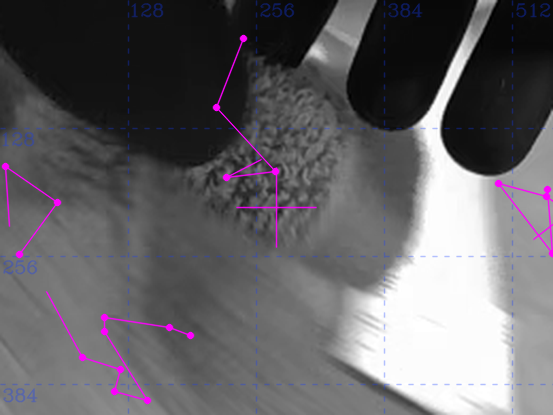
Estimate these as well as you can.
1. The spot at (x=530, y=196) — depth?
About 748 millimetres
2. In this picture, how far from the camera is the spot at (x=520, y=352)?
About 677 millimetres
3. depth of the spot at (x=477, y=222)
About 712 millimetres
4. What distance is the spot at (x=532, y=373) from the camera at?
About 661 millimetres
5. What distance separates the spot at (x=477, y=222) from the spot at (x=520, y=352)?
About 116 millimetres
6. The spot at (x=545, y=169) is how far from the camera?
About 754 millimetres
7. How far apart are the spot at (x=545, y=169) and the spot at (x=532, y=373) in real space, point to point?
About 198 millimetres
